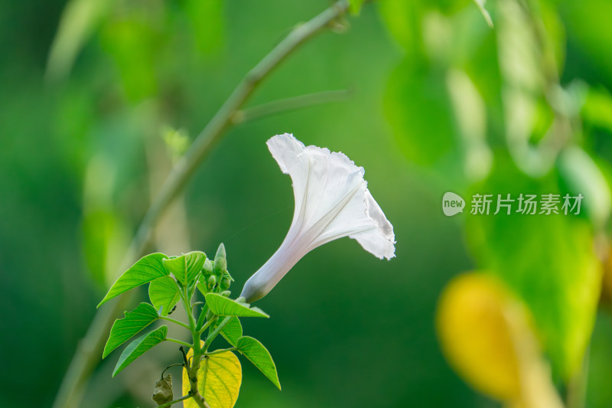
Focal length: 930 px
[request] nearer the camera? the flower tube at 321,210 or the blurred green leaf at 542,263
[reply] the flower tube
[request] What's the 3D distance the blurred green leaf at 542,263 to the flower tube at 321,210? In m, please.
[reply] 0.25m
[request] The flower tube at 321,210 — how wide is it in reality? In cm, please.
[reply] 7cm
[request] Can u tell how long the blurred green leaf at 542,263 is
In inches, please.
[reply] 6in
